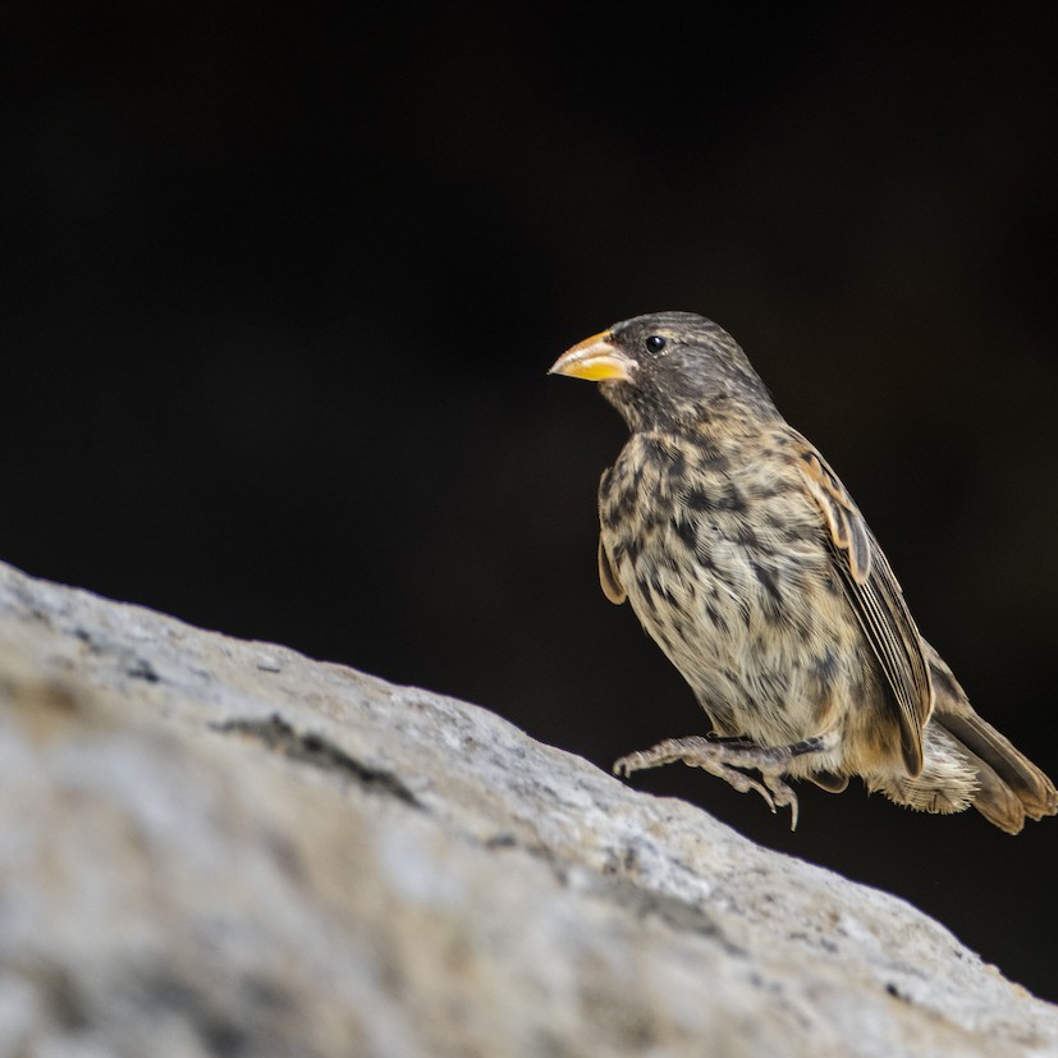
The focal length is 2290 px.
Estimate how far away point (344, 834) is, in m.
0.25
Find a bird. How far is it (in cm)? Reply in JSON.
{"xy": [775, 594], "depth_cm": 41.3}
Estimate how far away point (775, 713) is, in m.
0.42
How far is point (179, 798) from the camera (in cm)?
24.4
